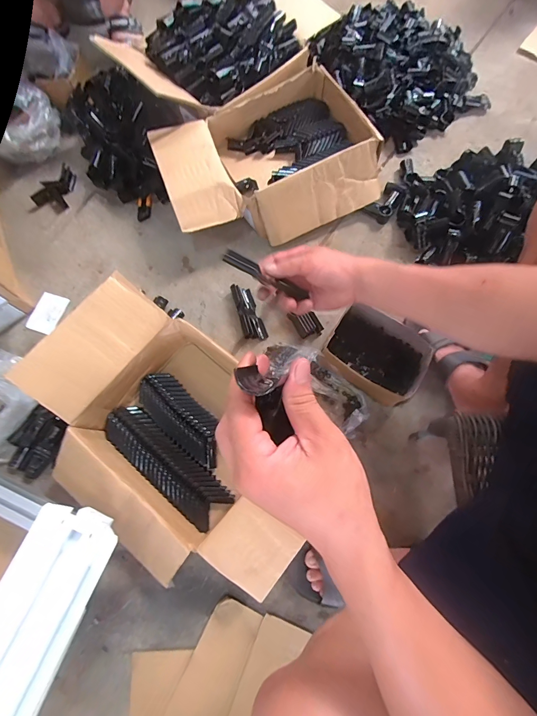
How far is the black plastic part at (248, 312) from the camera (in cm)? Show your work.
Opposite edges: (236, 284), (258, 340)
Physical size ≈ 13.6 cm
Size in the image = √((258 - 236)² + (340 - 284)²) = 60 px
Focal length ≈ 340 px
Distance from the camera = focal length · physical size / size in the image = 340 · 13.6 / 60 = 77.1 cm
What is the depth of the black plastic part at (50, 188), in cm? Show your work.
Opposite edges: (36, 207), (75, 175)
Physical size ≈ 13.5 cm
Size in the image = √((75 - 36)² + (207 - 175)²) = 50 px
Distance from the camera = focal length · physical size / size in the image = 340 · 13.5 / 50 = 91.8 cm
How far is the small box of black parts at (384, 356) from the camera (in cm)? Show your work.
Opposite edges: (333, 330), (421, 382)
Physical size ≈ 21.3 cm
Size in the image = √((421 - 333)² + (382 - 330)²) = 102 px
Distance from the camera = focal length · physical size / size in the image = 340 · 21.3 / 102 = 71.0 cm
